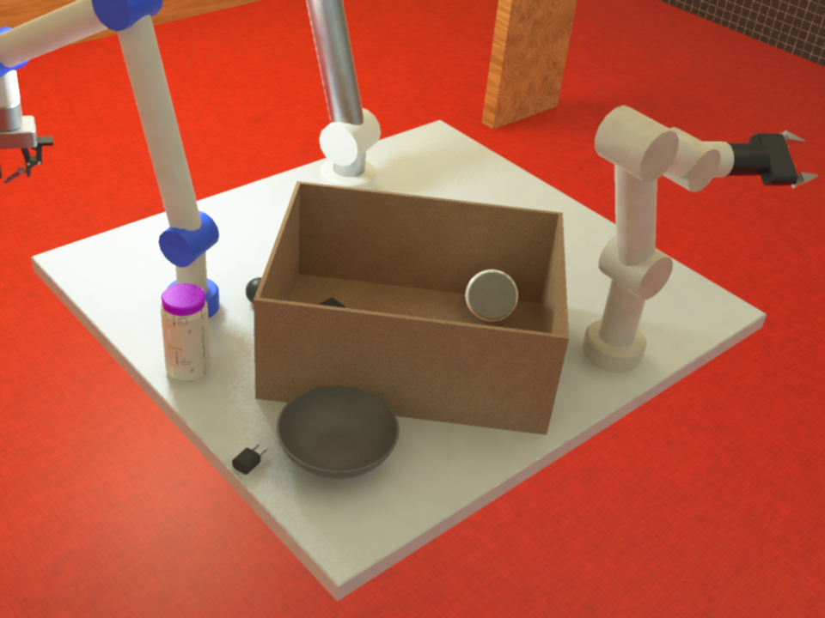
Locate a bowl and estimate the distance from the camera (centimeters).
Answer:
[337, 431], 133.9 centimeters

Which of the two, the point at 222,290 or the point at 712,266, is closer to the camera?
the point at 222,290

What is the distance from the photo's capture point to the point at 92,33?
131.3 cm

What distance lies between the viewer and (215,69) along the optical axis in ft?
12.806

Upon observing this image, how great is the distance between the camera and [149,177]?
3.240 m

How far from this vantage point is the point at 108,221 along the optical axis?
302.1 cm

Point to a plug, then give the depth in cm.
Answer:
(247, 459), 126.7 cm

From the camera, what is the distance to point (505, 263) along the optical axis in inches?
61.58

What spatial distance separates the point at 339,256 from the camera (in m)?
1.585

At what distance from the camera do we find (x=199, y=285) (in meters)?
1.480

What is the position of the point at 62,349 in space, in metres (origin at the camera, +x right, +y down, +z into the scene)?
(-0.883, 0.103, 2.554)

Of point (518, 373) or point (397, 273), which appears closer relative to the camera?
point (518, 373)

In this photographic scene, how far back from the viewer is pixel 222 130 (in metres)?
3.525

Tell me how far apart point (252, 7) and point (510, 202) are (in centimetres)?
294.2

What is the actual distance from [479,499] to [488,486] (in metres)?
0.022

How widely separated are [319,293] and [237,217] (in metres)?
0.257

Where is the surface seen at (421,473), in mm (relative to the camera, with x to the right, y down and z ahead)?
(12, 211, 1298)

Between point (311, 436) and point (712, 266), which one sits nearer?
point (311, 436)

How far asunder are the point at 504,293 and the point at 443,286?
0.203 metres
